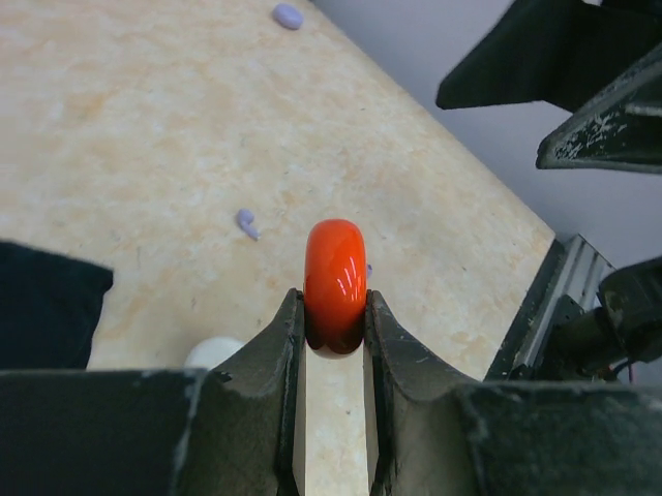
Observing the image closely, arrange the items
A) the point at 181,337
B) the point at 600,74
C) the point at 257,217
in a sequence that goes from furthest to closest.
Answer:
the point at 257,217
the point at 181,337
the point at 600,74

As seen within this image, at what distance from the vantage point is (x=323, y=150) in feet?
1.681

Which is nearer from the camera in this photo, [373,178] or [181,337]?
[181,337]

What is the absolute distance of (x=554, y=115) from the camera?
2.192 feet

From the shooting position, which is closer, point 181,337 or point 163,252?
point 181,337

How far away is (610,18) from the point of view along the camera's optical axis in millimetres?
193

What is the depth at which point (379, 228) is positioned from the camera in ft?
1.556

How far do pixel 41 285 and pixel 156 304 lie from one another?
0.254 feet

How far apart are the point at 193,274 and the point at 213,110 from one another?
223mm

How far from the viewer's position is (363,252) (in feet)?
0.441

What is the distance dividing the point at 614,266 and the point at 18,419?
0.858 meters

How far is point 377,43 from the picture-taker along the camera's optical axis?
800 mm

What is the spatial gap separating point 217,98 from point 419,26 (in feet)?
1.506

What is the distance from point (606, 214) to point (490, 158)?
217 millimetres

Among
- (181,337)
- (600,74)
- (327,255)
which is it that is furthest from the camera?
(181,337)

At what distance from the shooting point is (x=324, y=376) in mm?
329

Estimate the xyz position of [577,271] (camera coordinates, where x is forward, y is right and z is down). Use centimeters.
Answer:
(64.7, 39.0, 3.7)

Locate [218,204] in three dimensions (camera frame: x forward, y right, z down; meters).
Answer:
(0.382, -0.111, -0.042)

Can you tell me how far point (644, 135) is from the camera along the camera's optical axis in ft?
0.538

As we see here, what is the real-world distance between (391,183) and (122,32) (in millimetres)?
369

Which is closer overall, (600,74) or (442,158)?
(600,74)

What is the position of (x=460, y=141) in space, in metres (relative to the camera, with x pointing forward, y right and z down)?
(0.772, 0.239, -0.206)

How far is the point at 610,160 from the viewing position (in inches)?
6.45
